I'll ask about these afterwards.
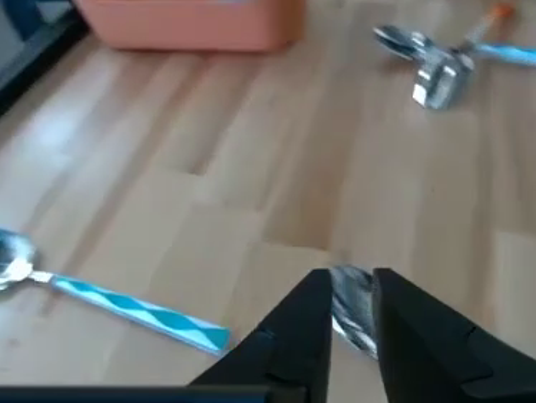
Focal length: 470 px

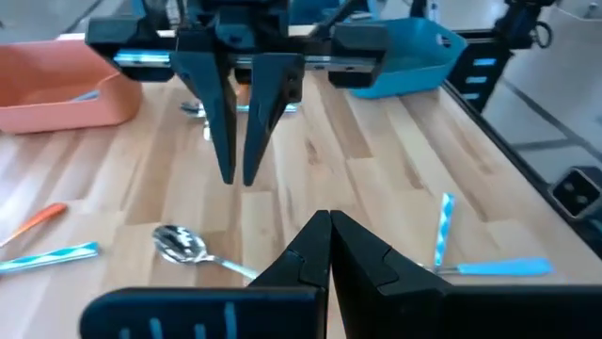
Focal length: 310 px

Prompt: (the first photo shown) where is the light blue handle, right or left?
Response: left

